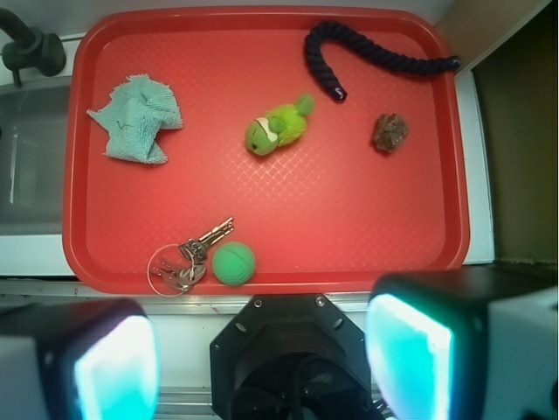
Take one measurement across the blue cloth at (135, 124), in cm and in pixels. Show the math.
Physical size ~ 7.6 cm
Opposite edges: (109, 137), (177, 105)
Size in pixels = sqrt((177 - 109)**2 + (137 - 105)**2) = 75 px
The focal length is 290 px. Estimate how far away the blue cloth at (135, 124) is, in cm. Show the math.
Distance from the camera = focal length * physical size / size in pixels = 290 * 7.6 / 75 = 29.4 cm
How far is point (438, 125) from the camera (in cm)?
30.5
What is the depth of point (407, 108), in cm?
30.7
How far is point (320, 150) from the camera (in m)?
0.30
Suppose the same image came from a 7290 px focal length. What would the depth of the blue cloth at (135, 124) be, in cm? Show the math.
Distance from the camera = focal length * physical size / size in pixels = 7290 * 7.6 / 75 = 738.7 cm
